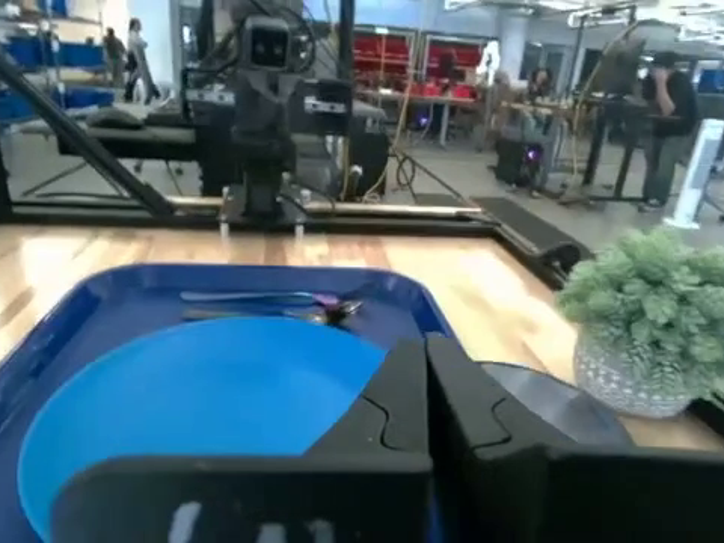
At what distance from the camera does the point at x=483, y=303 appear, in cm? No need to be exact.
56
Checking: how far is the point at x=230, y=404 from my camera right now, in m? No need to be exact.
0.36
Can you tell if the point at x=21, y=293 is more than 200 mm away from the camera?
yes
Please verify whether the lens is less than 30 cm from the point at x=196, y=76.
no
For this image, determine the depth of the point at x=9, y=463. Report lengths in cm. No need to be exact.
29
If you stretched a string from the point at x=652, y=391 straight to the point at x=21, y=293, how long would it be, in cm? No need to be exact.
58
